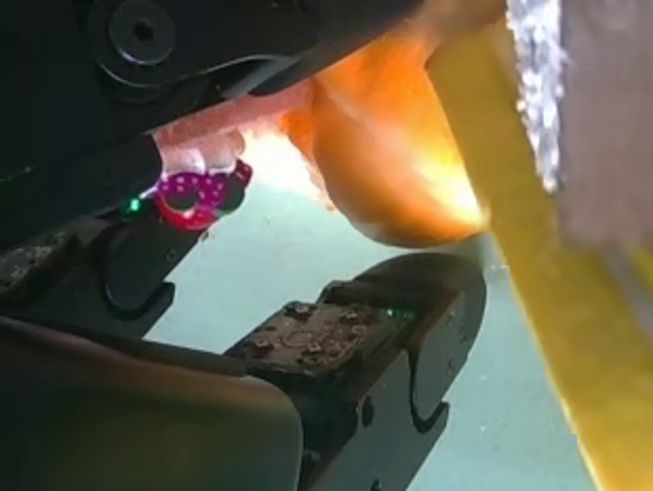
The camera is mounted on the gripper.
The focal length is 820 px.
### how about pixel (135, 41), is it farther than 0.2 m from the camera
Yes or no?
no

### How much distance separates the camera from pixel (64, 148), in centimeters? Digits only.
7.6

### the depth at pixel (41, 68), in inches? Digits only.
2.9

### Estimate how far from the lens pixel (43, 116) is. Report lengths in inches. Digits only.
2.9

